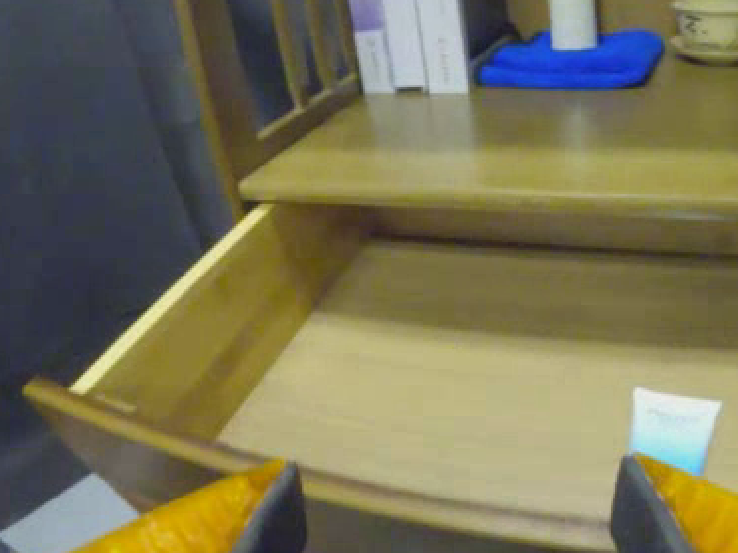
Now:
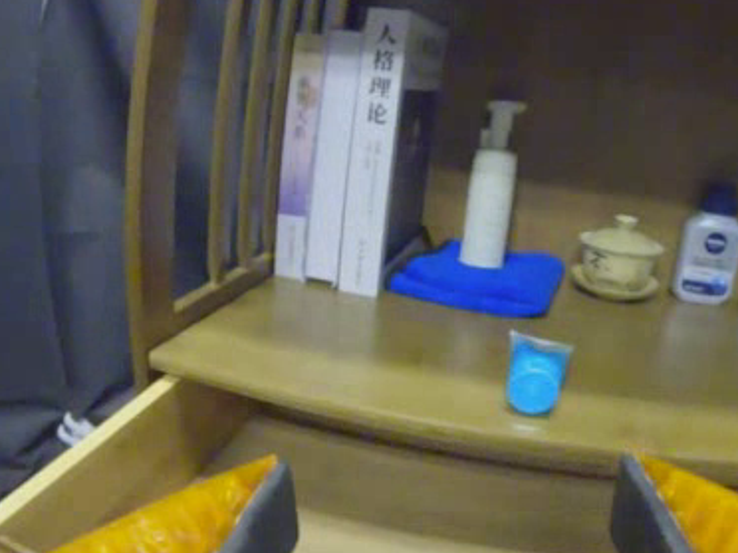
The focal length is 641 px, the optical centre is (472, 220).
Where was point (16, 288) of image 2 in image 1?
[144, 190]
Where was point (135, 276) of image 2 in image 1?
[212, 120]
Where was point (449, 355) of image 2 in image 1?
[556, 134]
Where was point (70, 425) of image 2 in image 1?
hidden
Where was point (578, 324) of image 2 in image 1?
[686, 91]
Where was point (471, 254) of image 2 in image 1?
[561, 39]
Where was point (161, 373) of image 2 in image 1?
[255, 202]
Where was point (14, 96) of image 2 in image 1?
[92, 14]
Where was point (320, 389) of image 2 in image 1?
[418, 180]
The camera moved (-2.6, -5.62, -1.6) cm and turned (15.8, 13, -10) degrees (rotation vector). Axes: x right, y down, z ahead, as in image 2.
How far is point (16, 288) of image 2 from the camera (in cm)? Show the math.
In image 1: (144, 190)
Lens distortion: too large to triangulate
Depth by eye: about 95.8 cm
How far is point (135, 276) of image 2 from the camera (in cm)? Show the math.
In image 1: (212, 120)
Lens distortion: too large to triangulate
Depth by eye: about 34.7 cm
